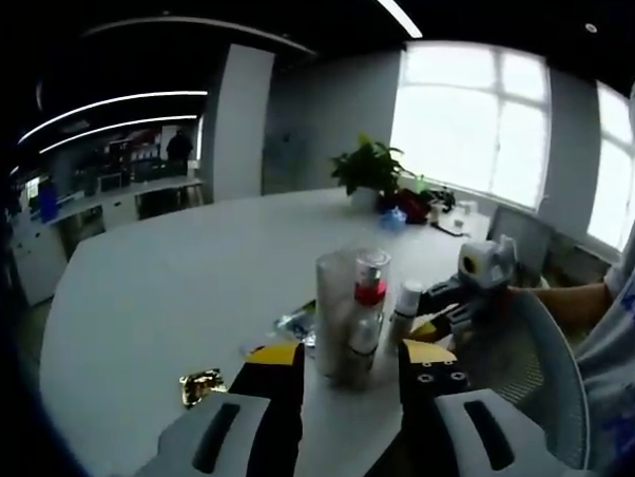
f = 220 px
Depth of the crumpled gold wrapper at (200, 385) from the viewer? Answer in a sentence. The crumpled gold wrapper at (200, 385) lies at roughly 21 cm from the camera.
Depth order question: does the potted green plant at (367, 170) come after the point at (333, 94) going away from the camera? no
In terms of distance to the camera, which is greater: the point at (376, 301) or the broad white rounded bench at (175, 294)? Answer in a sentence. In this photo, of the point at (376, 301) and the broad white rounded bench at (175, 294), the more distant one is the broad white rounded bench at (175, 294).
